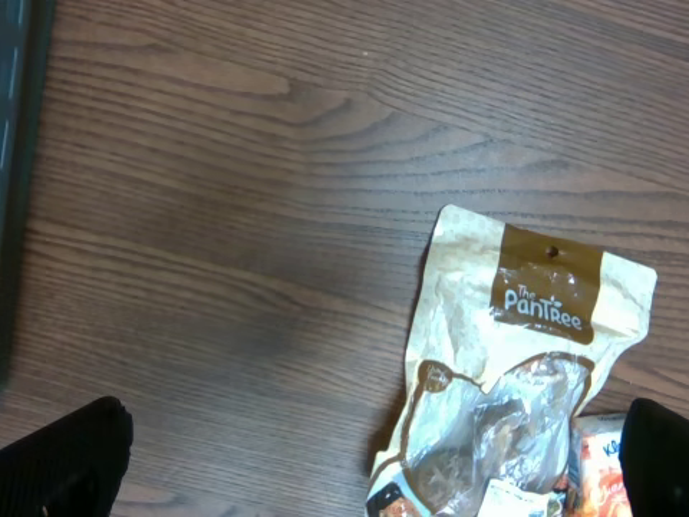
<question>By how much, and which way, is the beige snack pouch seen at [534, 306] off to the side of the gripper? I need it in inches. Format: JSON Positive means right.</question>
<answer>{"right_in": 4}</answer>
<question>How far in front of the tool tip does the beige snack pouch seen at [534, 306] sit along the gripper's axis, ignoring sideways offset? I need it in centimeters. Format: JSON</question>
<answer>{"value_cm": 18}</answer>
